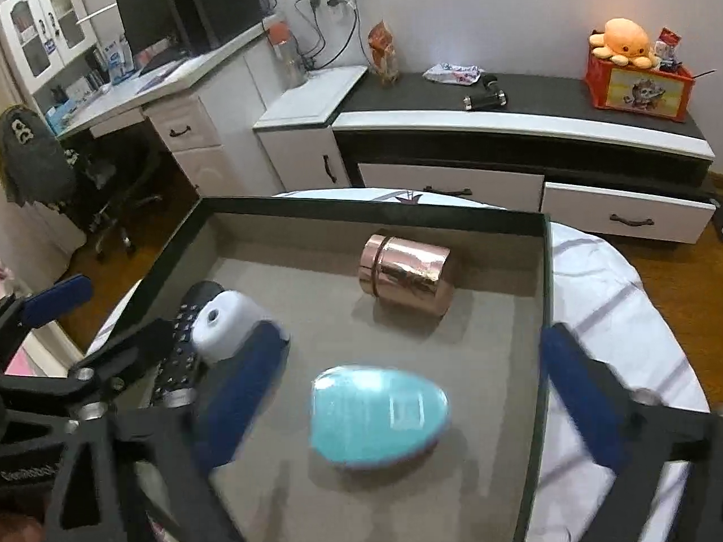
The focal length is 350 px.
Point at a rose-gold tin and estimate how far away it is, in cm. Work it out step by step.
Position in the image: (408, 274)
Edges: (359, 264), (453, 285)
Size in pixels = √((453 − 359)² + (285 − 264)²) = 96 px
Physical size ≈ 5.9 cm
Depth = focal length × physical size / size in pixels = 350 × 5.9 / 96 = 21.5 cm
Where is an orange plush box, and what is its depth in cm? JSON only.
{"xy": [635, 71], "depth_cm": 76.5}
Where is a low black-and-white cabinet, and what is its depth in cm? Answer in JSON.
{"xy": [517, 140], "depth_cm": 89.8}
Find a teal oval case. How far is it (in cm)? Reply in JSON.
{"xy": [379, 415], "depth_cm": 14.9}
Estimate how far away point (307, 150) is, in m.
1.106
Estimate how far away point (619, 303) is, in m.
0.204
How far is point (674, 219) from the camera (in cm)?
86.4
